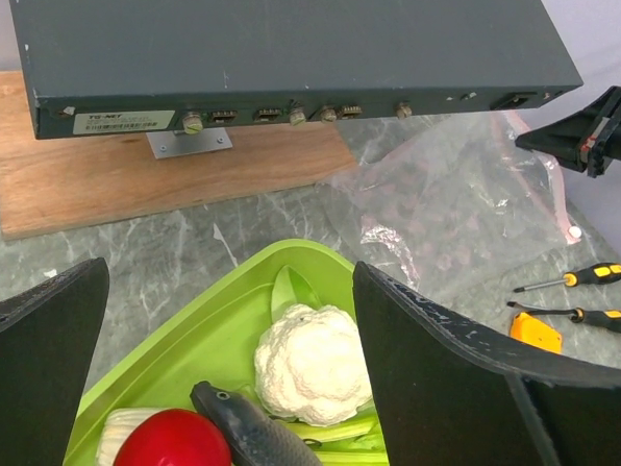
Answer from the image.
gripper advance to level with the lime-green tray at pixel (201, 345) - 9.8 cm
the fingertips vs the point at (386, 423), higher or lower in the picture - Higher
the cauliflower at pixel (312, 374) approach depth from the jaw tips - 5.4 cm
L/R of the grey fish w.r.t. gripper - Right
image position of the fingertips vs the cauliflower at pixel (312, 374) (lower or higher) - Higher
